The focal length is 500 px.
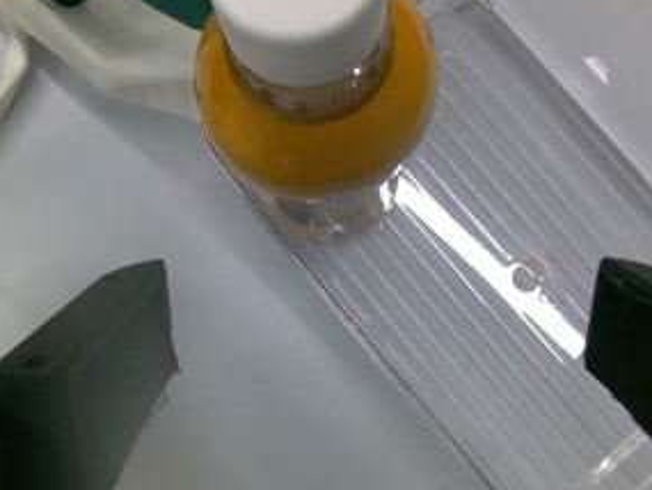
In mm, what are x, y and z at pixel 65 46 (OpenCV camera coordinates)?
(-106, -80, 203)

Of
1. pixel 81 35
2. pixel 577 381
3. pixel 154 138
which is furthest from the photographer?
pixel 154 138

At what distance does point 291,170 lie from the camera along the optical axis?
4.39 inches

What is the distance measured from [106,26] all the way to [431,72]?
14.2 centimetres

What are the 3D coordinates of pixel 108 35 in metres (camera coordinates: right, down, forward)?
(-0.083, -0.080, 0.191)

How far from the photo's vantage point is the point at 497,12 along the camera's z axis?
249 millimetres

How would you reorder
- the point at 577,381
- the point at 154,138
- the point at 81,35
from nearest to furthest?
the point at 81,35
the point at 577,381
the point at 154,138

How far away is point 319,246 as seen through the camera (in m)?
0.244

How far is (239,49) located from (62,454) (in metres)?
0.066

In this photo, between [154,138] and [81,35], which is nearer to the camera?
[81,35]

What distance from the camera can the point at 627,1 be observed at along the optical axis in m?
0.246

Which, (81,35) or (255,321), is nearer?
(81,35)

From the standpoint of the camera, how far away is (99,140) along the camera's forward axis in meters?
0.255

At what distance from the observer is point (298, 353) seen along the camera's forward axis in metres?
0.240

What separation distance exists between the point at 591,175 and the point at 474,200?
58mm

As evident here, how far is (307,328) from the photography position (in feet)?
0.790

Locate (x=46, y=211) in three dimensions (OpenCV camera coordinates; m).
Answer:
(-0.142, -0.017, 0.255)

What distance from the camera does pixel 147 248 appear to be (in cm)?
25.0

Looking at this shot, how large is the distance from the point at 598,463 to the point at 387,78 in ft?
0.717

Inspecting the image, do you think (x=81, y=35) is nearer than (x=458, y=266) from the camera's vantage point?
Yes

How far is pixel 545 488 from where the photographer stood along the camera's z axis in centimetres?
22.8

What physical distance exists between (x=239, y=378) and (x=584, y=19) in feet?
0.810

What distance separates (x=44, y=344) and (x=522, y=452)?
0.225m
